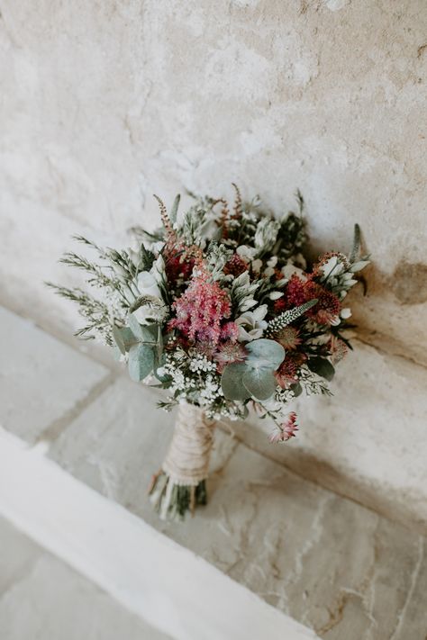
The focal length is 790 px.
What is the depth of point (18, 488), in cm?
123.7
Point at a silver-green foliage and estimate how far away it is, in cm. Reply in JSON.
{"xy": [253, 372], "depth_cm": 77.9}
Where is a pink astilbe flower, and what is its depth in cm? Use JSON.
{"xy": [204, 312], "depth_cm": 76.1}
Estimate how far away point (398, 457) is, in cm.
106.0
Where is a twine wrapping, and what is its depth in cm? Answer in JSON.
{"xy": [189, 447], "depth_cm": 99.2}
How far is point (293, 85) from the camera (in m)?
0.859
